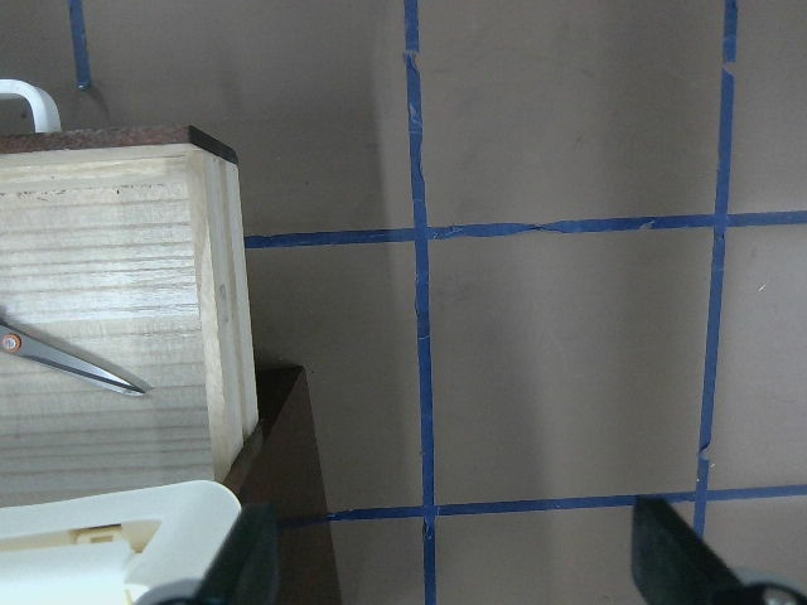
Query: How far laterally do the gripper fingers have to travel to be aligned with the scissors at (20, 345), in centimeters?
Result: left 23.9 centimeters
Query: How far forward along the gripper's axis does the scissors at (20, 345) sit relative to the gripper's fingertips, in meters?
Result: 0.185 meters
